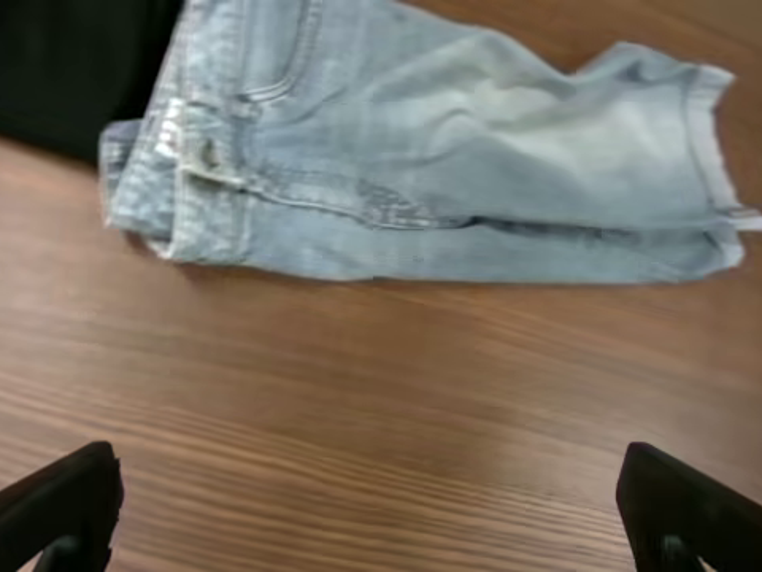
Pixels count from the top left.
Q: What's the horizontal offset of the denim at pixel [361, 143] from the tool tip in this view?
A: left 0.010 m
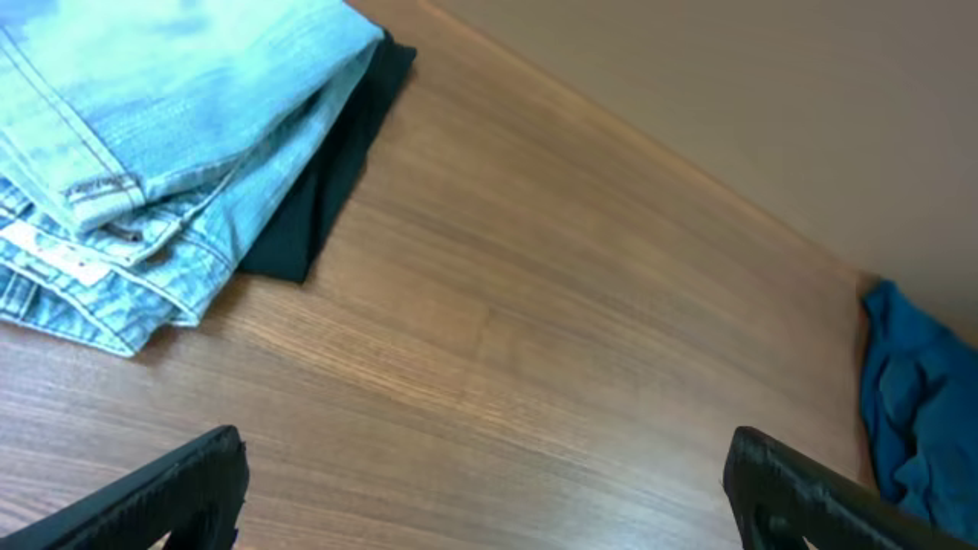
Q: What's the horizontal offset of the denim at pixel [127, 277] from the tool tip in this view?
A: left 0.206 m
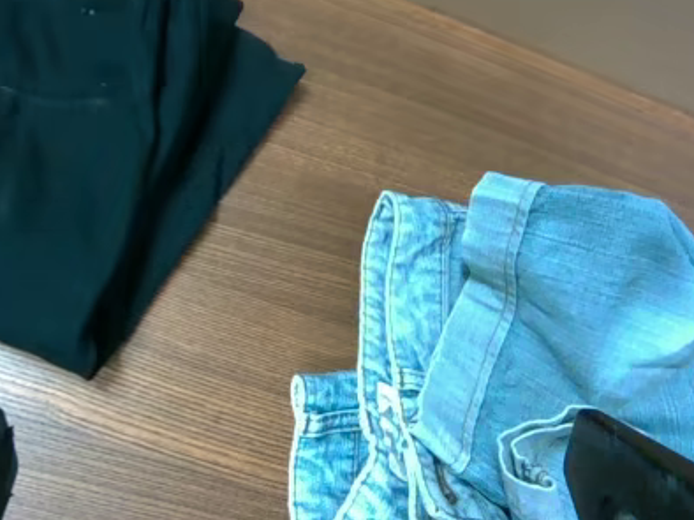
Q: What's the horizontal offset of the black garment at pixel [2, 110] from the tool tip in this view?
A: left 0.164 m
